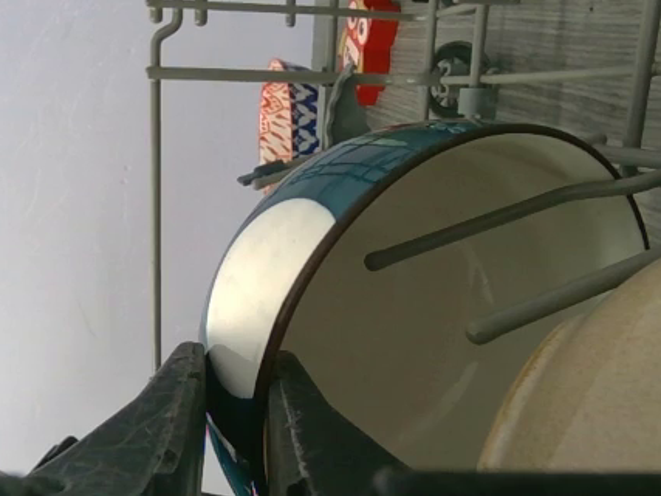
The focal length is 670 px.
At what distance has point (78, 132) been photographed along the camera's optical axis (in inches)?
25.48

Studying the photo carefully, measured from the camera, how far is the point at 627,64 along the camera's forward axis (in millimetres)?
244

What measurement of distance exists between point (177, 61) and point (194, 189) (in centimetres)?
13.2

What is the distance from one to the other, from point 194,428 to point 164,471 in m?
0.02

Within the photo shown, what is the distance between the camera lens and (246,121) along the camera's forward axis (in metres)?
0.70

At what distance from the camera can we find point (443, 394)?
7.51 inches

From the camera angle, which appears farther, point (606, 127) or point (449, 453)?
point (606, 127)

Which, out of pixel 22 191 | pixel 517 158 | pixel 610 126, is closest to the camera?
pixel 517 158

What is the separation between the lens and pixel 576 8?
270 millimetres

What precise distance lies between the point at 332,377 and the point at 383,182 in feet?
0.21

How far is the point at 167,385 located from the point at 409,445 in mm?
92

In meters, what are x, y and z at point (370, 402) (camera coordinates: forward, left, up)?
(0.180, -0.010, -0.041)

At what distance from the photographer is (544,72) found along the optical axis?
289 millimetres

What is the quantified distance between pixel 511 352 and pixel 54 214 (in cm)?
58.2

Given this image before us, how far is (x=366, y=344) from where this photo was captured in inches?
7.06

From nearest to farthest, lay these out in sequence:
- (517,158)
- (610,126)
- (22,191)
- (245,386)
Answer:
1. (245,386)
2. (517,158)
3. (610,126)
4. (22,191)

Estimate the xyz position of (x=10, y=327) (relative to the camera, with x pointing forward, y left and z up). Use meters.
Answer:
(0.687, 0.348, -0.086)

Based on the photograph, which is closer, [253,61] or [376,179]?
[376,179]

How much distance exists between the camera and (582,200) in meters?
0.18

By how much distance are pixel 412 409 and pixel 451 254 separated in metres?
0.04

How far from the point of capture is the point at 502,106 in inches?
12.74

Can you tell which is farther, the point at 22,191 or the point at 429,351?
the point at 22,191

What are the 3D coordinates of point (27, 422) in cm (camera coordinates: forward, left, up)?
(73.0, 35.2, -20.2)
